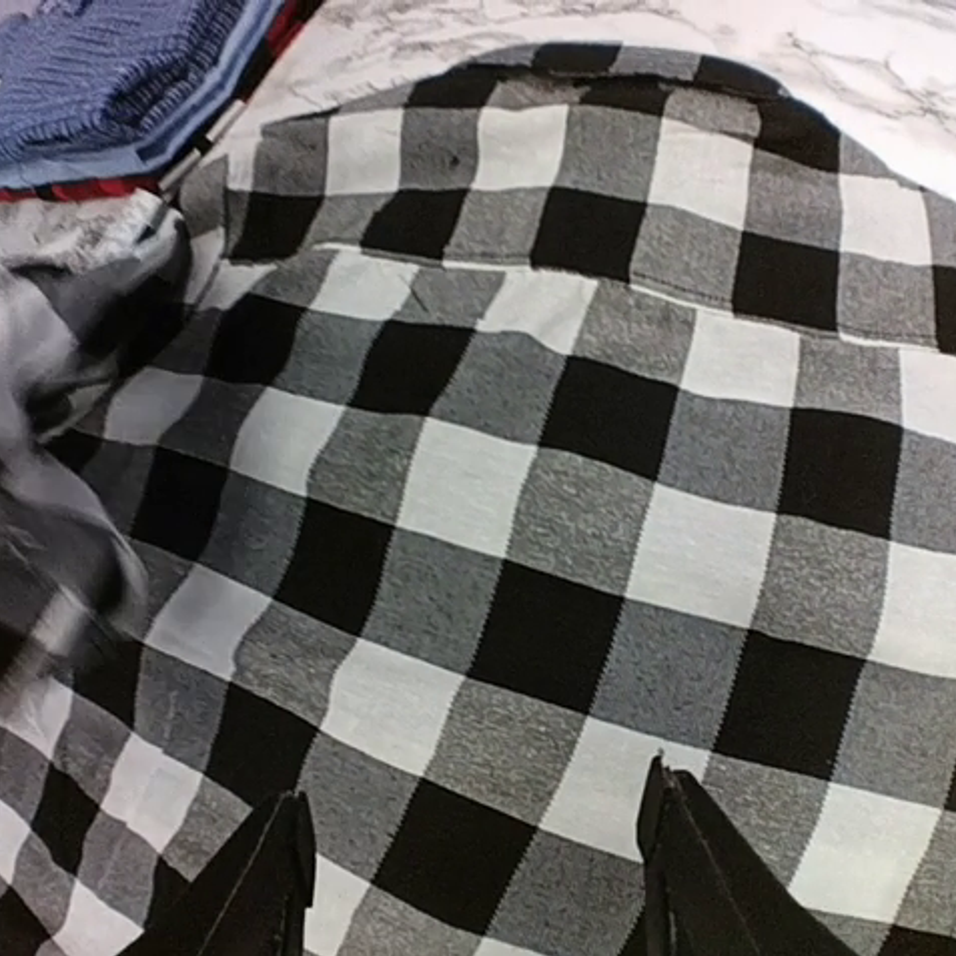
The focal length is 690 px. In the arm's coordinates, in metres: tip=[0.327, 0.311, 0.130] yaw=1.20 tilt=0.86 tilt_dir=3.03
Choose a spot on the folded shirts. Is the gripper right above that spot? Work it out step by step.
Folded shirts: at (89, 79)
Going straight down, the gripper lands at: (563, 775)
Gap right in the image: about -0.221 m
Gap up in the image: about 0.333 m
Image right, in the arm's axes = (cos(yaw), sin(yaw)) = (cos(1.20), sin(1.20)) = (0.362, 0.932)
Image up, in the arm's axes = (-sin(yaw), cos(yaw)) = (-0.932, 0.362)
Move = gap right * image right + gap up * image up = -0.221 * (0.362, 0.932) + 0.333 * (-0.932, 0.362) = (-0.390, -0.085) m
New position = tip + move = (0.327, 0.311) + (-0.390, -0.085) = (-0.063, 0.226) m
Length of the move = sqrt((-0.390)^2 + (-0.085)^2) = 0.399 m
Lined up (within 0.02 m)? 0.399 >= 0.02, so no
